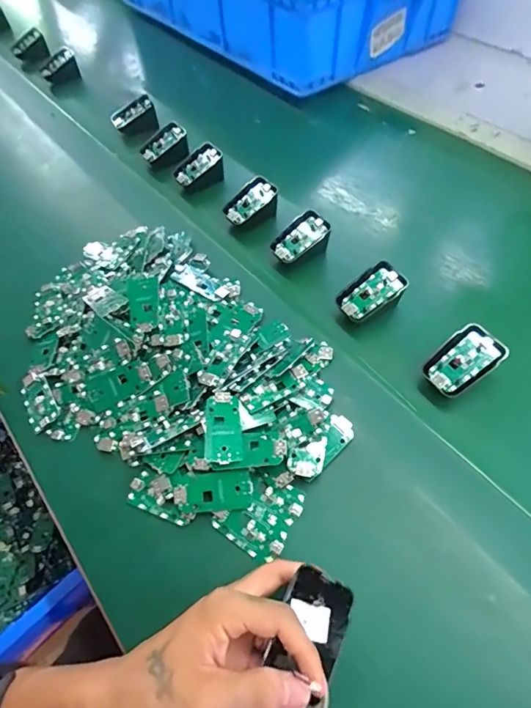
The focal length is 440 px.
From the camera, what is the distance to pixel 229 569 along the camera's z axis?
340mm

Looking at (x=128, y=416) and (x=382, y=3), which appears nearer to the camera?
(x=128, y=416)

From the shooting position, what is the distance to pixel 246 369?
0.408 m

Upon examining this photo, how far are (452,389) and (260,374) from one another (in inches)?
6.85

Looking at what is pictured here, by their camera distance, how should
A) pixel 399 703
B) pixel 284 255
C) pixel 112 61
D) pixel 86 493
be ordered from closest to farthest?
1. pixel 399 703
2. pixel 86 493
3. pixel 284 255
4. pixel 112 61

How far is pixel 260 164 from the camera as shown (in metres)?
0.728

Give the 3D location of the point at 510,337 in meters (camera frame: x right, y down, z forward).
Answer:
(0.372, -0.025, 0.664)

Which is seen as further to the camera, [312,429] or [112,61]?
[112,61]

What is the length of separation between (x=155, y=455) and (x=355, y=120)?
65.4 centimetres

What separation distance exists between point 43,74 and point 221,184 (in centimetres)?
47.9

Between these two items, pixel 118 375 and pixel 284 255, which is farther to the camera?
pixel 284 255

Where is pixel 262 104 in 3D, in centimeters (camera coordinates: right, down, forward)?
(-0.4, -40.8, 71.6)

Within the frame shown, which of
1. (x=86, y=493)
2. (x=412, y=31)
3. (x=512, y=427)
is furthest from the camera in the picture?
(x=412, y=31)

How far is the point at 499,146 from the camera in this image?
63.2cm

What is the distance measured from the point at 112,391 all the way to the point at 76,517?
0.373 ft

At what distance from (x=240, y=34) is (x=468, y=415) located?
741 mm

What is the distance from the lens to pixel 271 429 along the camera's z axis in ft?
1.260

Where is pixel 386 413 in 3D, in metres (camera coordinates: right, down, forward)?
(0.113, 0.056, 0.411)

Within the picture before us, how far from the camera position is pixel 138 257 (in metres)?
0.510

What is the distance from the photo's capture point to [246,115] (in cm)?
70.5

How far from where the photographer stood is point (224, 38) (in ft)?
2.567

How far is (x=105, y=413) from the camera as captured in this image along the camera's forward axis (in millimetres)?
410

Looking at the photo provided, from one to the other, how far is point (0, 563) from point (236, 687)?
609mm
